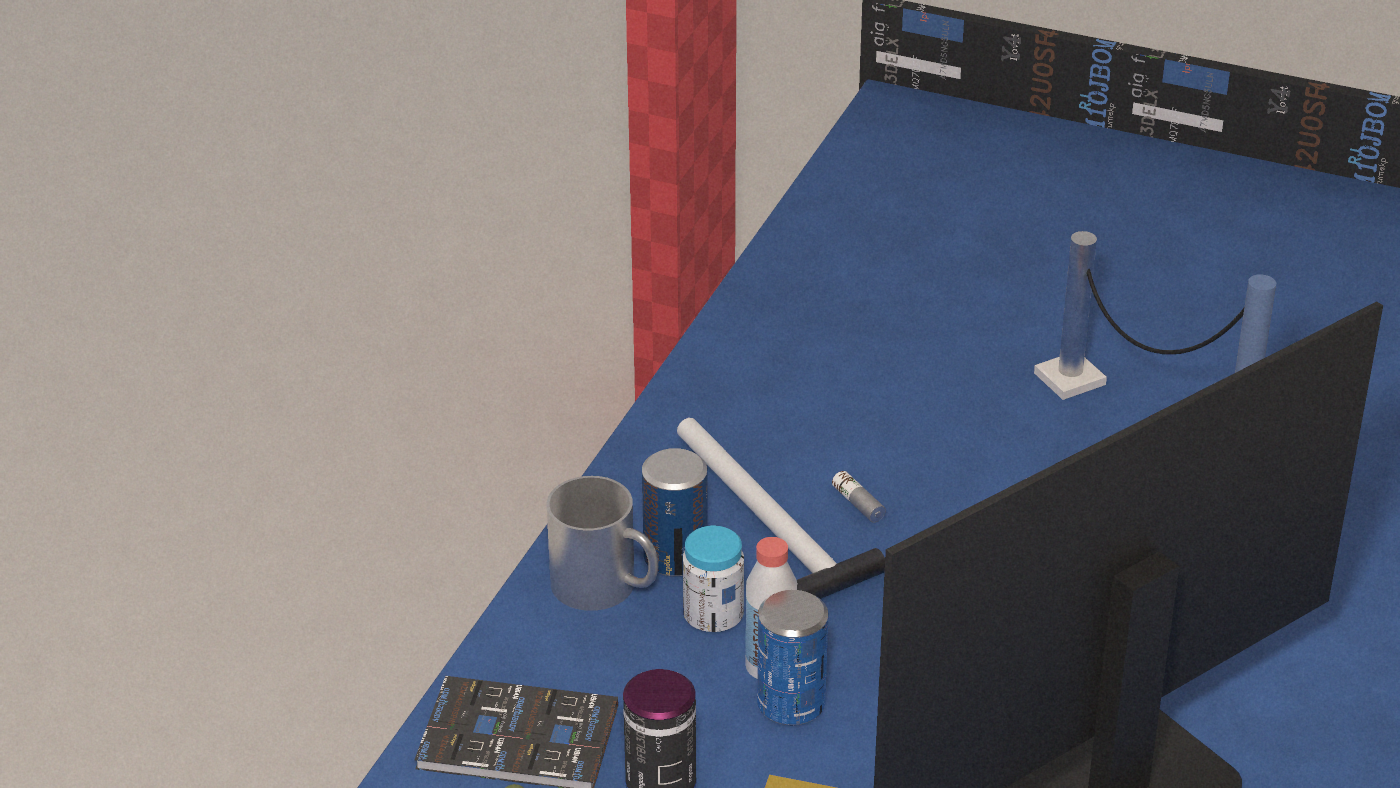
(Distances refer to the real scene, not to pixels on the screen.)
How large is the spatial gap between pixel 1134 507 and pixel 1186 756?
35.0 centimetres

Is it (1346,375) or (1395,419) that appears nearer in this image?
(1346,375)

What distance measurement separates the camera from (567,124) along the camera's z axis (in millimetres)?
5014

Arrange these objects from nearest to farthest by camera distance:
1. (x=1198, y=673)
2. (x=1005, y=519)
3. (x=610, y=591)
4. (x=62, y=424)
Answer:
(x=1005, y=519), (x=1198, y=673), (x=610, y=591), (x=62, y=424)

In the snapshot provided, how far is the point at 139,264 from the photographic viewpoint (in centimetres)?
464.5

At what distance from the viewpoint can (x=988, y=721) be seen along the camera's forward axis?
90.45 inches

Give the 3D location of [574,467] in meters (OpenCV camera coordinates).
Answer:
(-0.198, 0.116, 4.188)

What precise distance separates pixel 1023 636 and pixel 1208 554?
0.741 ft

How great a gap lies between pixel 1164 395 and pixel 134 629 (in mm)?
1665

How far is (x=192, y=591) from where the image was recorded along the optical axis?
3956 millimetres

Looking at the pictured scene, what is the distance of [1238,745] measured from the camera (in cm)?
253.1

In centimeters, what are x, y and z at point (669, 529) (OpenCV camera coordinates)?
(-3.1, 13.7, 268.6)

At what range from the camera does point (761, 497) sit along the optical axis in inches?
109.85

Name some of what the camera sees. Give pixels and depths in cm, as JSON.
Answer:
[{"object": "mug", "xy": [594, 543], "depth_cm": 263.4}]

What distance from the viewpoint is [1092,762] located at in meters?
2.436

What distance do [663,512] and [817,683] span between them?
260 millimetres

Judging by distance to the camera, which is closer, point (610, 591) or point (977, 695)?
point (977, 695)

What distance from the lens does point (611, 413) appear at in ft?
14.106
